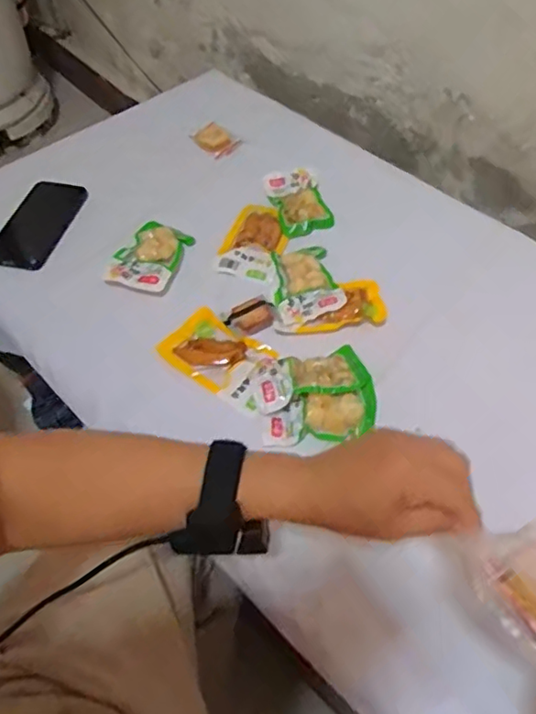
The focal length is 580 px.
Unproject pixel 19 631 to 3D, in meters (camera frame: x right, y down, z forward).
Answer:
(-0.206, 0.225, 0.536)

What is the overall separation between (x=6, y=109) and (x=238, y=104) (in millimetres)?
875

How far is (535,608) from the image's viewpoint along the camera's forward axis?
1.402 feet

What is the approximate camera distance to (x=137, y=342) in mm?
743

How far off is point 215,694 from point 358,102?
946 millimetres

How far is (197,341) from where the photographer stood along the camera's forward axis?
0.677m

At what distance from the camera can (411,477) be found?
0.389 meters

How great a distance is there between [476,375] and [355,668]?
1.048 feet

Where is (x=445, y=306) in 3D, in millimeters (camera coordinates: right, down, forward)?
(211, -61, 677)

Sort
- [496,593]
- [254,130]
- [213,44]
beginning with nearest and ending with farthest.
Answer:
[496,593], [254,130], [213,44]

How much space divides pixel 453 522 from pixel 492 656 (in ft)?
0.555

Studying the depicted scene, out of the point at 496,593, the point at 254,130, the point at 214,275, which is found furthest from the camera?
the point at 254,130

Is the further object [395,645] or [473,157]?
[473,157]

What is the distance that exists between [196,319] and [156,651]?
1.074 feet

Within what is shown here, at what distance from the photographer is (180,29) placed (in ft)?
4.123

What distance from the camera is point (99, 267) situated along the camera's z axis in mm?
739

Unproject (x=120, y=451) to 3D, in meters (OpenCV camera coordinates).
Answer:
(-0.096, 0.059, 0.399)

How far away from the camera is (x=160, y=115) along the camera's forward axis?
3.083ft

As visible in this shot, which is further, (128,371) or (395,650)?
(128,371)

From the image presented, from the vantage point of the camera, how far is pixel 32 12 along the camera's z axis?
165.8 centimetres

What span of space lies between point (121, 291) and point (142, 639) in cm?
37.7

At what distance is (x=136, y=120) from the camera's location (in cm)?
94.5

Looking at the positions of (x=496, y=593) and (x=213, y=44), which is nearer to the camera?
(x=496, y=593)
